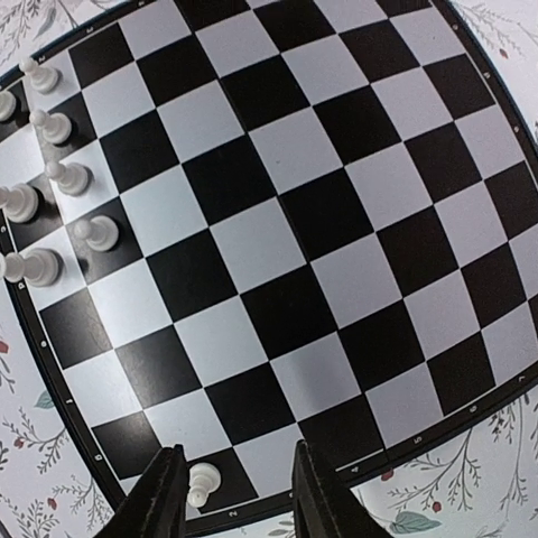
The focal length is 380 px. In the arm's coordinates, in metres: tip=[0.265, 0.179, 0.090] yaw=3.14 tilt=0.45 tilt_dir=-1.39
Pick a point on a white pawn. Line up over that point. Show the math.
White pawn: pixel (55, 126)
Going straight down, the gripper lands at: (250, 387)
Offset right in the image: about -0.089 m
Offset up in the image: about 0.123 m
Image right, in the arm's axes = (cos(yaw), sin(yaw)) = (cos(3.14), sin(3.14)) = (-1.000, 0.002)
Image up, in the arm's axes = (-sin(yaw), cos(yaw)) = (-0.002, -1.000)
Move = offset right * image right + offset up * image up = -0.089 * (-1.000, 0.002) + 0.123 * (-0.002, -1.000) = (0.089, -0.123) m
New position = tip + move = (0.265, 0.179) + (0.089, -0.123) = (0.354, 0.056) m
Distance to move = sqrt(0.089^2 + (-0.123)^2) = 0.152 m
Lined up already (within 0.02 m)? 0.152 >= 0.02, so no
